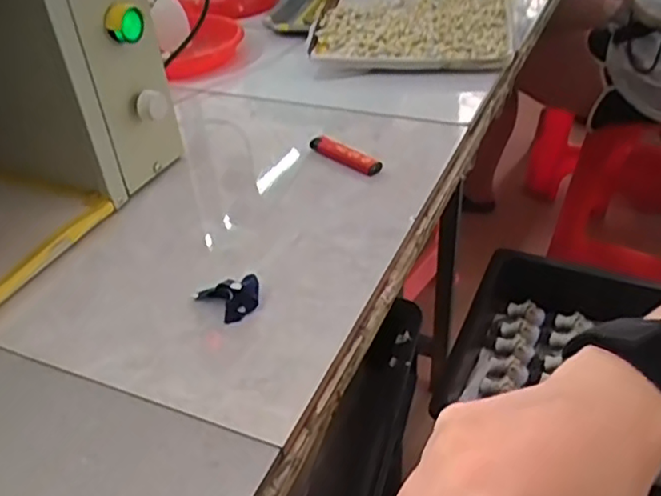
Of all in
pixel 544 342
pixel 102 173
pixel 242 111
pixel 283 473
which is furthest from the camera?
pixel 544 342

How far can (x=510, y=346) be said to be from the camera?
0.838 m

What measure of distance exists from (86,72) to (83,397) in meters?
0.254

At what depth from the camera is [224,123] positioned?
691mm

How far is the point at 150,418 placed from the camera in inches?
14.96

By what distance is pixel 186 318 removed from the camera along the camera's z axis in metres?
0.444

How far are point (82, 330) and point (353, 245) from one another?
205 mm

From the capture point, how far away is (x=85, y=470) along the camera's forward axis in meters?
0.354

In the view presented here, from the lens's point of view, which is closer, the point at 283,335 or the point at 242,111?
the point at 283,335

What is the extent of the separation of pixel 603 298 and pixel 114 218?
2.081 ft

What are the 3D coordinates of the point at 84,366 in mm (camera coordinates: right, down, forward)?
(-161, 77, 417)

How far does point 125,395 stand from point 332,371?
129 millimetres

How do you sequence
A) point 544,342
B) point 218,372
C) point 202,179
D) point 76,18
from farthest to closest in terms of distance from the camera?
point 544,342 > point 202,179 > point 76,18 > point 218,372

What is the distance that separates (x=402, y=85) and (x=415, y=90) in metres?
0.017

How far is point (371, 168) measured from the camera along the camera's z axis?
1.906 feet

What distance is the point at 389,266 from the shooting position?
47.9 centimetres

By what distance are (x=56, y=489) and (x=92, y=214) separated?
9.98 inches

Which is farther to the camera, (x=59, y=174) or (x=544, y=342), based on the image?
(x=544, y=342)

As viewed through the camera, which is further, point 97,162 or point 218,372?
point 97,162

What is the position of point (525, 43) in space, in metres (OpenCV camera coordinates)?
(0.247, -0.259, 0.810)

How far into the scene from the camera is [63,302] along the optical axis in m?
0.472

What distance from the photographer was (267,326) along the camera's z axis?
0.434m

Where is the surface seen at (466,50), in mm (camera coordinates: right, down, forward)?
(158, -229, 742)
